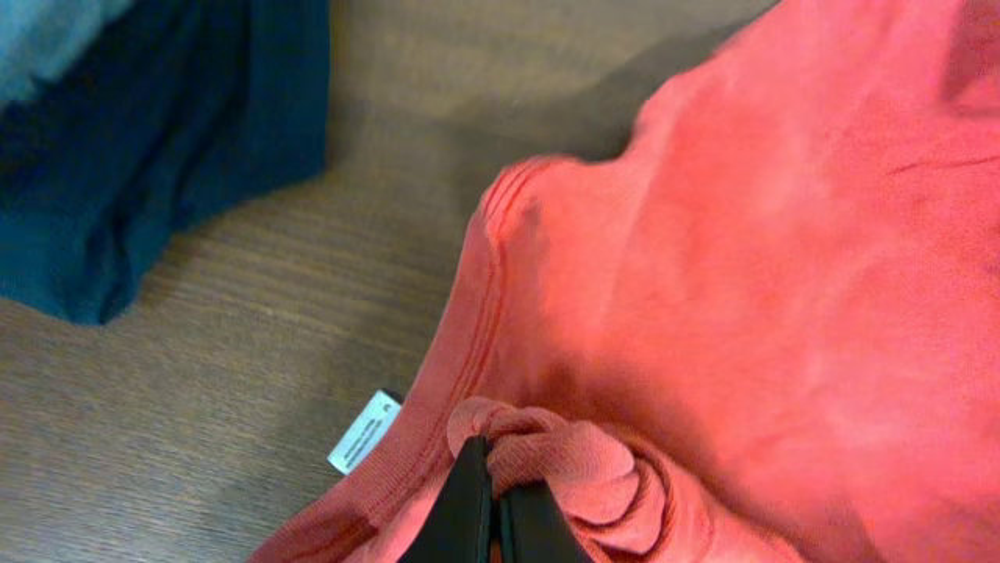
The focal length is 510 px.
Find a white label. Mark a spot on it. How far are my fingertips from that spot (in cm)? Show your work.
Where the fingertips would meet: pixel (495, 462), depth: about 9.5 cm
White label: pixel (363, 433), depth: about 20.2 cm
Forward = object depth - fingertip depth = 20.2 - 9.5 = 10.7 cm
Right of the fingertips: about -5.4 cm
Down from the fingertips: about 2.7 cm
Total distance = sqrt(forward^2 + right^2 + down^2) = sqrt(10.7^2 + (-5.4)^2 + 2.7^2) = 12.3 cm
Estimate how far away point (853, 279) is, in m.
0.21
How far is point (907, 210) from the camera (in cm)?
22.0
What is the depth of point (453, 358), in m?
0.20
